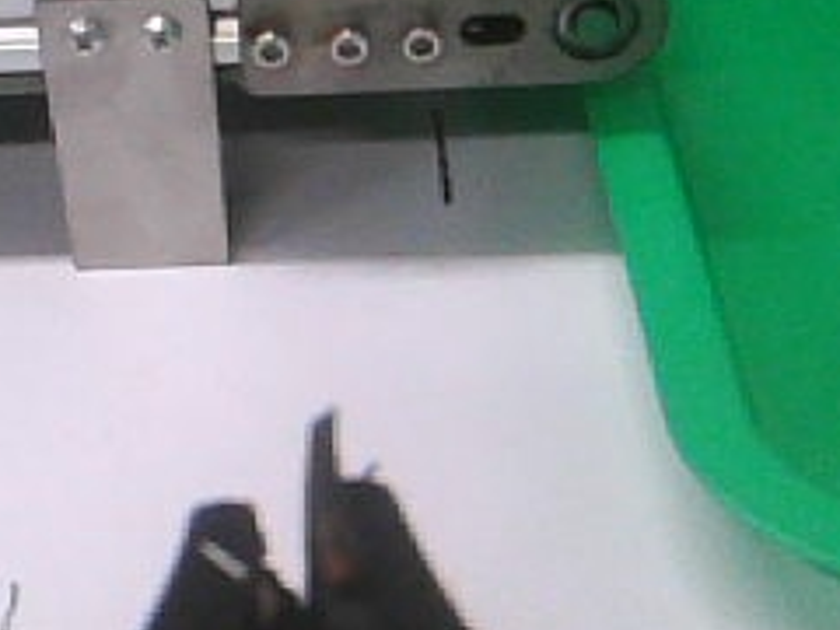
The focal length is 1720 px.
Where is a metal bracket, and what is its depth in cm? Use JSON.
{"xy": [124, 54], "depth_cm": 33.2}
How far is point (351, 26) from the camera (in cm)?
32.6
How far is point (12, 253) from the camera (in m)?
0.370
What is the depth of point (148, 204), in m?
0.354
